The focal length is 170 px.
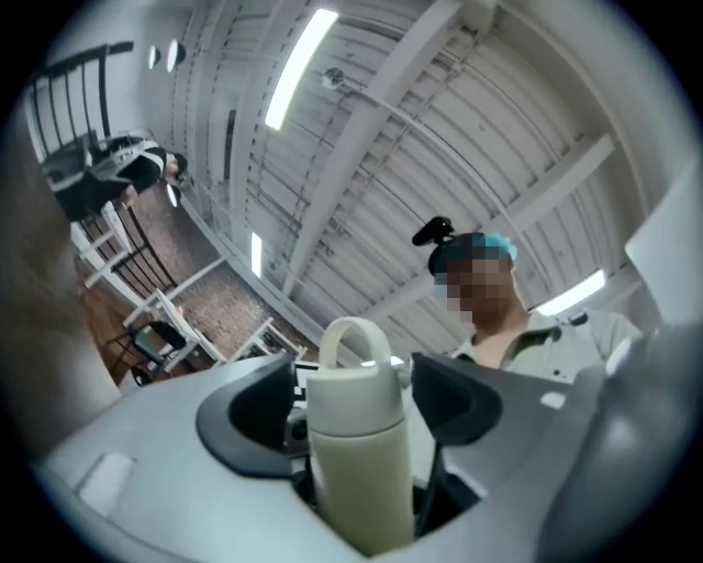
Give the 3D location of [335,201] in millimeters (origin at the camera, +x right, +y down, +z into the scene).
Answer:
(-208, -877, 1863)

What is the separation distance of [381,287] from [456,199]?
5.002ft

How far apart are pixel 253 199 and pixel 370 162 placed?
2.316 metres

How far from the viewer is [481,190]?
1.195 m

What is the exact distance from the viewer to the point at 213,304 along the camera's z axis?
2948mm

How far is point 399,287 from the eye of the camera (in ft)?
7.544

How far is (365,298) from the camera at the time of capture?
2759 millimetres

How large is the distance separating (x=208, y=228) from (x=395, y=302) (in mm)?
4710

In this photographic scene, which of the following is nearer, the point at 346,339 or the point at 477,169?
the point at 477,169

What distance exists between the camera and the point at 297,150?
173.3 cm

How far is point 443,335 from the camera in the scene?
2439 mm

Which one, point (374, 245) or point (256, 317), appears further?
point (256, 317)

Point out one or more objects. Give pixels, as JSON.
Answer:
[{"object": "teal cap", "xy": [498, 244]}]

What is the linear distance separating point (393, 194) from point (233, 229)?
330.1 centimetres

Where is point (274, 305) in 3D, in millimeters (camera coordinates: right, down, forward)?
(-1860, 692, 3654)

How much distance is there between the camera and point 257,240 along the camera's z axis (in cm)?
227.1

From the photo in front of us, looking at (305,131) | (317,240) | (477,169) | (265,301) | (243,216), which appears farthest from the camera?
(265,301)

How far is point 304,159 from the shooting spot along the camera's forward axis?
1.778m
